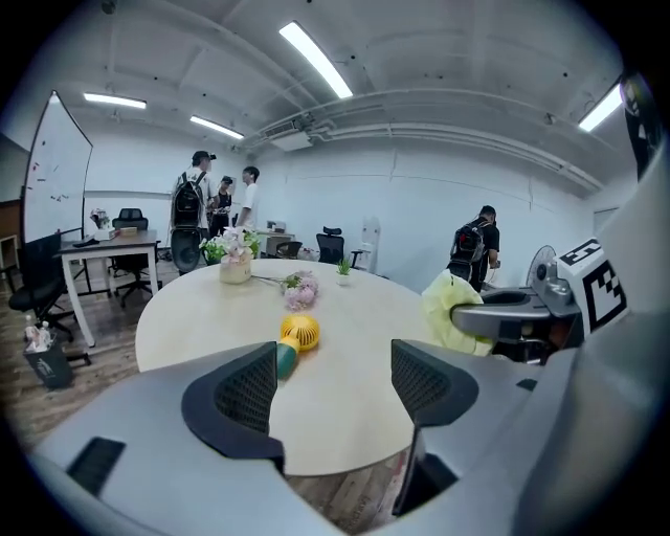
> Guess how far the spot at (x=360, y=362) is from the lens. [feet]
0.9 ft
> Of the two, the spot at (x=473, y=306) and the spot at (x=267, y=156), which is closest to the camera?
The spot at (x=473, y=306)
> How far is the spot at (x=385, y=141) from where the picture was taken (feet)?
8.7 ft
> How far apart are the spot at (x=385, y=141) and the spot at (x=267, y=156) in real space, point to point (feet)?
11.7 ft
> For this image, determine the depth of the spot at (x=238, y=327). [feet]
1.0 ft
